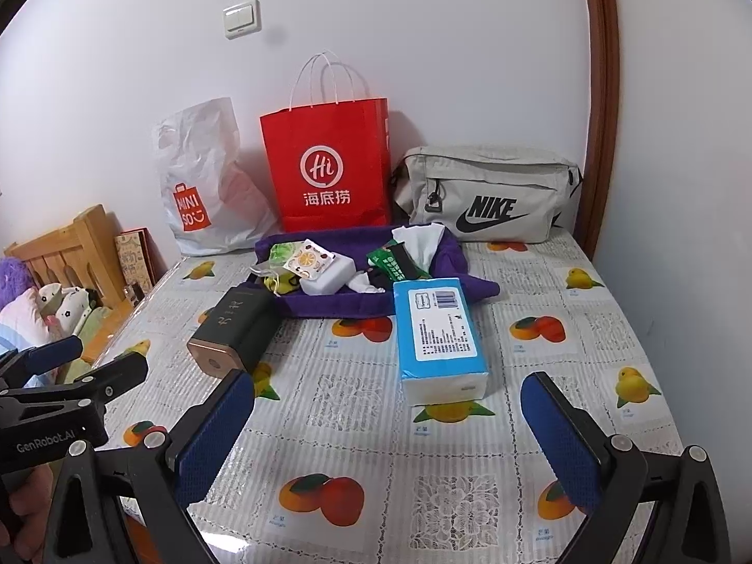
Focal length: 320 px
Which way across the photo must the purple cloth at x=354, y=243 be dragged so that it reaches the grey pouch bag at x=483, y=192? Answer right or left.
Right

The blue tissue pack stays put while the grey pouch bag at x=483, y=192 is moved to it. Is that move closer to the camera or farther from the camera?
Closer

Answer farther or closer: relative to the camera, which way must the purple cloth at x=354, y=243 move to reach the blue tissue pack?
Closer

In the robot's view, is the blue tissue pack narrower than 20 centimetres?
Yep

